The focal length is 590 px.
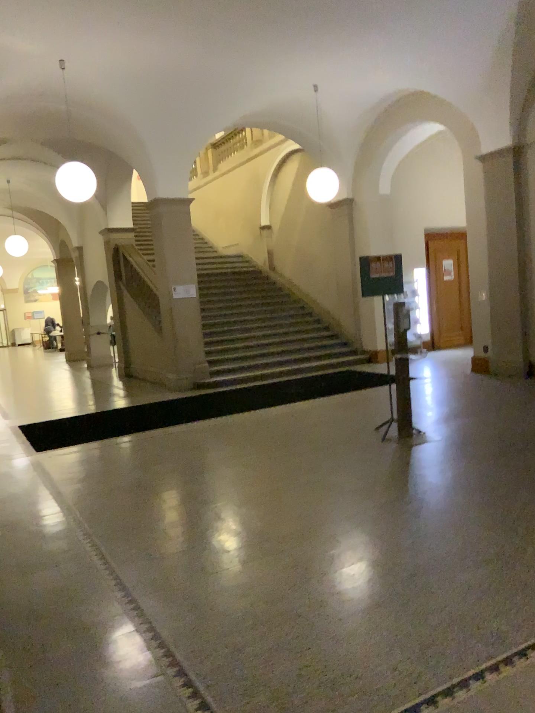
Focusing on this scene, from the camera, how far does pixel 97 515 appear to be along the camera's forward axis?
428 cm

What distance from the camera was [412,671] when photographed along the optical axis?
2.31 metres

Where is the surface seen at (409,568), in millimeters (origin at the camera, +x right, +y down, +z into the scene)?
(755, 1157, 3133)

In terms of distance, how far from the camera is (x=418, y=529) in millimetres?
3621

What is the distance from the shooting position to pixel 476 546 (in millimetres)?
3344

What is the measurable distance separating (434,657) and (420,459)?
8.70ft

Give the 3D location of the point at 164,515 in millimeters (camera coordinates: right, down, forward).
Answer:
(-716, 1171, 4180)

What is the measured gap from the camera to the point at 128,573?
10.9 ft

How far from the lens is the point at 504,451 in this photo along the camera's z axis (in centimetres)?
494

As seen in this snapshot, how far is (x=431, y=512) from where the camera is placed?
152 inches

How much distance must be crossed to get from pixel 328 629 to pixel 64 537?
207 cm

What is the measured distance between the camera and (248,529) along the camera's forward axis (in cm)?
383

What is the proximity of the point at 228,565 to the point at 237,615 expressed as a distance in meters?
0.54

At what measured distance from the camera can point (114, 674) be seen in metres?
2.43

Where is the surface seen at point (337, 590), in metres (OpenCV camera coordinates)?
(0.35, 1.20, 2.96)
